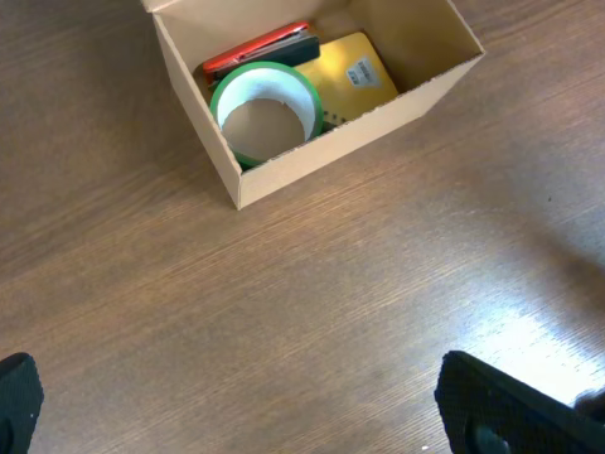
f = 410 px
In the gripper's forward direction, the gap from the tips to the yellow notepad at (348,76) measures 0.312 meters.
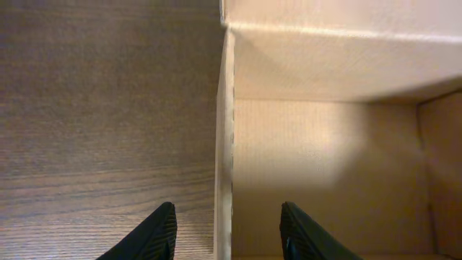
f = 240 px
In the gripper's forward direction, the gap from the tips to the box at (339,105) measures 0.132 meters.
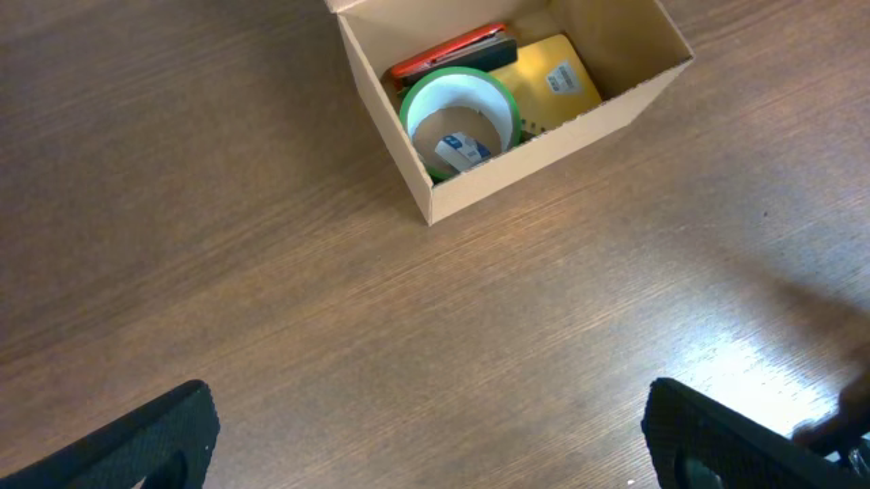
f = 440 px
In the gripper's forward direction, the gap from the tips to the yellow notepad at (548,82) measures 0.312 meters.
